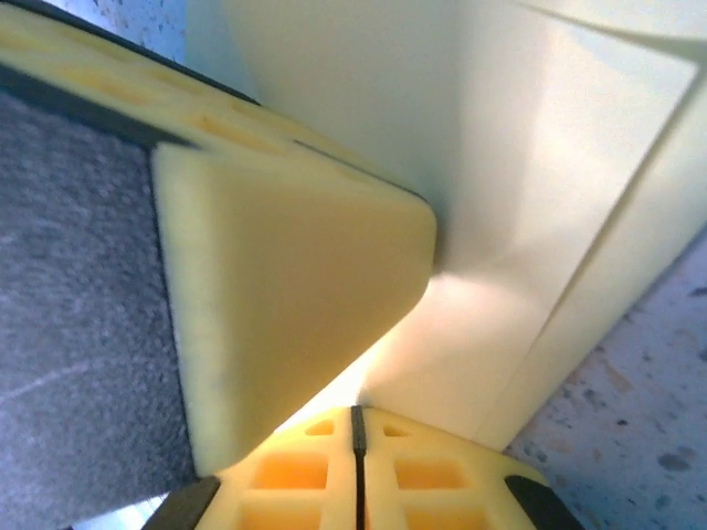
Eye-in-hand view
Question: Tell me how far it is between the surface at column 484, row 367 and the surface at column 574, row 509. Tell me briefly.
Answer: Around 0.026 m.

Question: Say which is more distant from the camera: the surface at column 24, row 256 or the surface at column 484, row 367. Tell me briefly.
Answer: My answer is the surface at column 484, row 367.

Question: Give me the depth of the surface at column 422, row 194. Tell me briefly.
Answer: That's 0.066 m.

